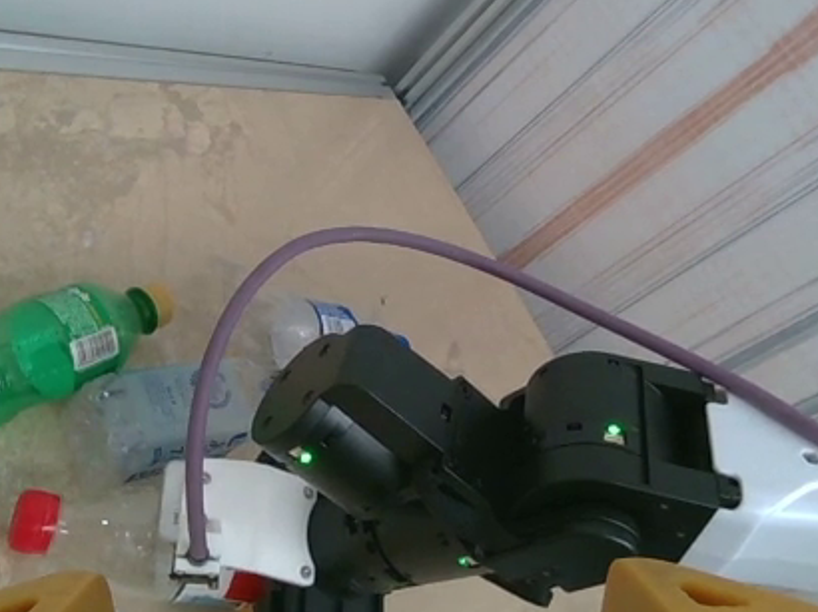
Q1. Turning the image 90 degrees clockwise, in which half would the green bottle at pixel (x=14, y=363) land, bottom or top?
[A] bottom
[B] top
A1. B

Q2. If you pan a magnifier upward starting at the photo's bottom edge, which of the green bottle at pixel (x=14, y=363) or the red cap at pixel (x=34, y=523) does it pass over first?
[A] the red cap
[B] the green bottle
A2. A

Q3. If this photo were rotated 180 degrees, which side would the red cap at pixel (x=34, y=523) be on, left or right?
[A] right
[B] left
A3. A

Q4. If the next step is grabbing the red cap at pixel (x=34, y=523), which way, left or right in the camera image, should the gripper head?
[A] left
[B] right
A4. A

